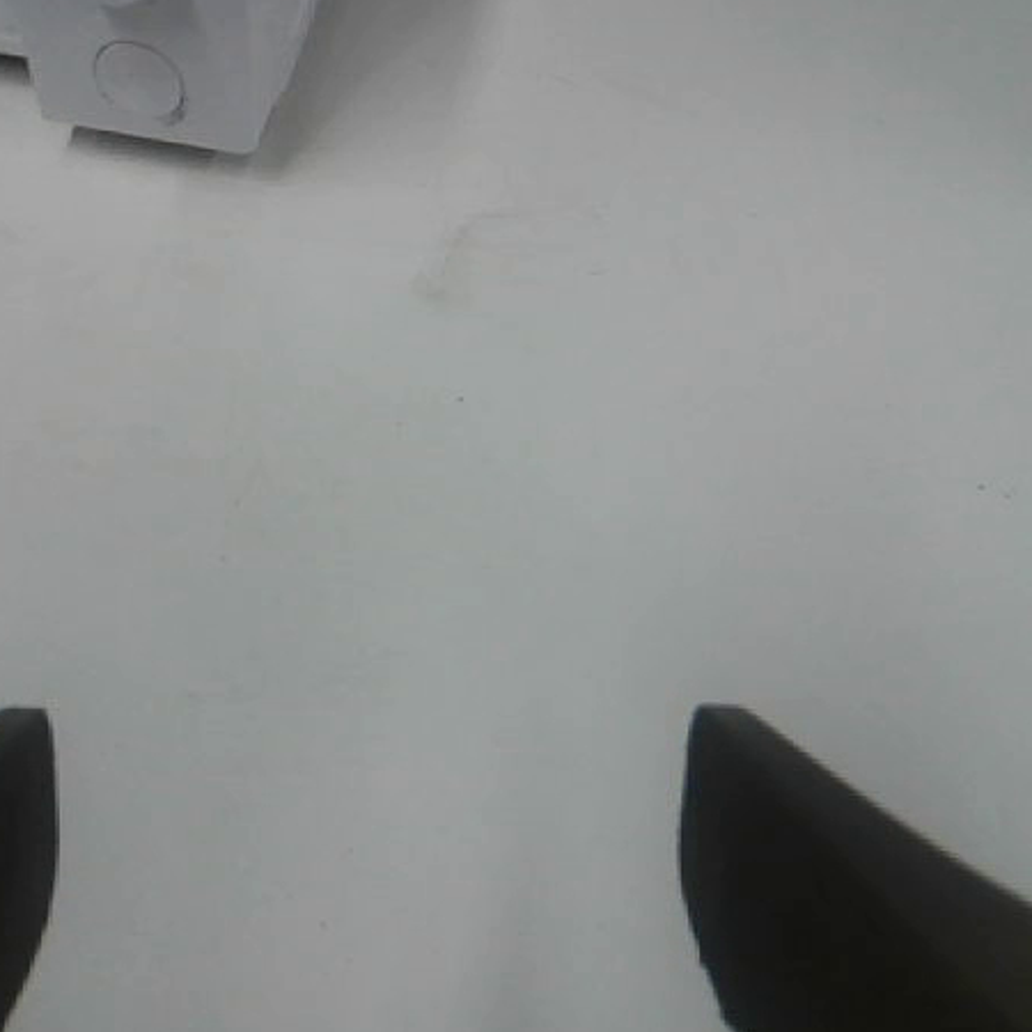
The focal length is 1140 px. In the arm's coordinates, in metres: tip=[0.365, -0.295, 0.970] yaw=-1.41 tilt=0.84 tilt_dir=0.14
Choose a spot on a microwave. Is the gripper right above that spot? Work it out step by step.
Microwave: at (184, 63)
Going straight down, the gripper lands at: (329, 973)
Error right in the image ≈ -0.060 m
Error up in the image ≈ 0.318 m
Image right, in the arm's axes = (cos(yaw), sin(yaw)) = (cos(-1.41), sin(-1.41)) = (0.160, -0.987)
Image up, in the arm's axes = (-sin(yaw), cos(yaw)) = (0.987, 0.160)
Move = error right × image right + error up × image up = -0.060 × (0.160, -0.987) + 0.318 × (0.987, 0.160) = (0.304, 0.110) m
Goal = tip + move = (0.365, -0.295) + (0.304, 0.110) = (0.669, -0.185) m
Distance to move = √(0.304² + 0.110²) = 0.323 m
Lined up (within 0.02 m)? 0.323 ≥ 0.02, so no
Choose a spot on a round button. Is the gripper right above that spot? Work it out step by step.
Round button: at (138, 79)
Going straight down, the gripper lands at: (329, 973)
Error right in the image ≈ -0.079 m
Error up in the image ≈ 0.321 m
Image right, in the arm's axes = (cos(yaw), sin(yaw)) = (cos(-1.41), sin(-1.41)) = (0.160, -0.987)
Image up, in the arm's axes = (-sin(yaw), cos(yaw)) = (0.987, 0.160)
Move = error right × image right + error up × image up = -0.079 × (0.160, -0.987) + 0.321 × (0.987, 0.160) = (0.304, 0.129) m
Goal = tip + move = (0.365, -0.295) + (0.304, 0.129) = (0.669, -0.166) m
Distance to move = √(0.304² + 0.129²) = 0.330 m
Lined up (within 0.02 m)? 0.330 ≥ 0.02, so no
